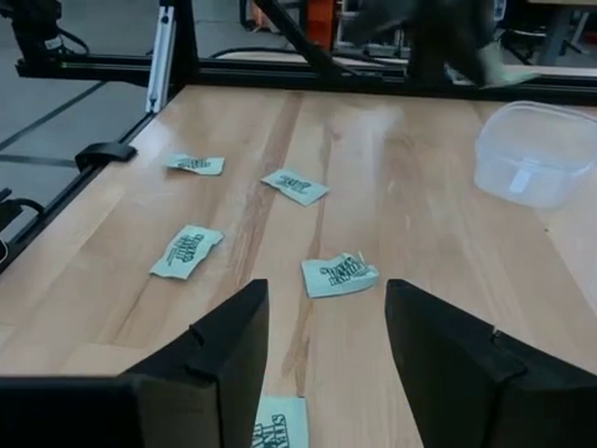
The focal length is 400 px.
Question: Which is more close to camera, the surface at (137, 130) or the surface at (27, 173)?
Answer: The surface at (137, 130)

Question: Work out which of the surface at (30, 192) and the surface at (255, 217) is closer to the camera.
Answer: The surface at (255, 217)

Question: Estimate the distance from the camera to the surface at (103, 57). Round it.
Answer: 64 centimetres

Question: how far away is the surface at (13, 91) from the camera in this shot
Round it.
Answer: 286 centimetres

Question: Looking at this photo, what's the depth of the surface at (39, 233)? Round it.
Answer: 32 centimetres

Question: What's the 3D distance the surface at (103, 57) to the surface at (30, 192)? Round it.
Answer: 153 centimetres

